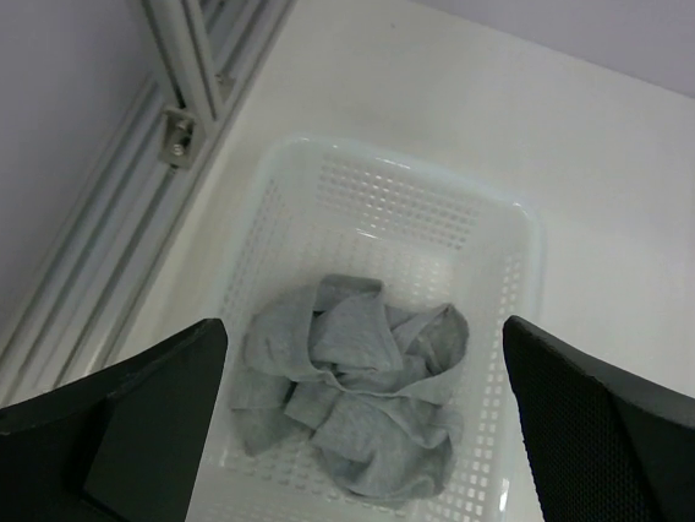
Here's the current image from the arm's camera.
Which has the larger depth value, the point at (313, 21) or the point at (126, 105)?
point at (313, 21)
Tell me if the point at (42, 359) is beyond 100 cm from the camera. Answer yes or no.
no
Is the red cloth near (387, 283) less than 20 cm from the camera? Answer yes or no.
not in frame
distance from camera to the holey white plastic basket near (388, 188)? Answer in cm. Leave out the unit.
46
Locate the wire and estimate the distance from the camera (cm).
not in frame
